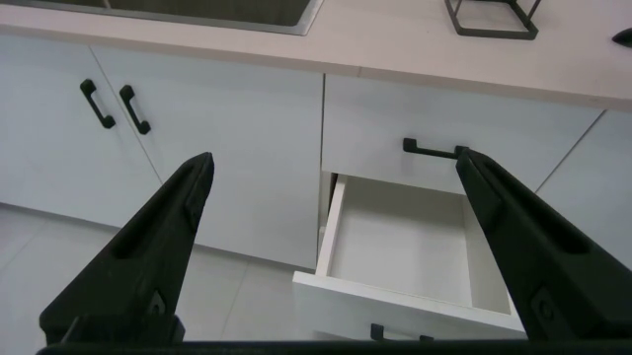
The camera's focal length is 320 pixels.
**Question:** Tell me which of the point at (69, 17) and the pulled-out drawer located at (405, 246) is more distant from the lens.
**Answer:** the pulled-out drawer located at (405, 246)

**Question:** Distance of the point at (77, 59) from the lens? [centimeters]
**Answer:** 55.3cm

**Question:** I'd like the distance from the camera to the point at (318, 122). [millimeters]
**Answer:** 537mm

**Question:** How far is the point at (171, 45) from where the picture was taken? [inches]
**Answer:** 18.7in

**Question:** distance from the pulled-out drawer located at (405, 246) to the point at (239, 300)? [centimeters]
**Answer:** 55.1cm

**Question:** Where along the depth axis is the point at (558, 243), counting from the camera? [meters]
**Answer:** 0.086m

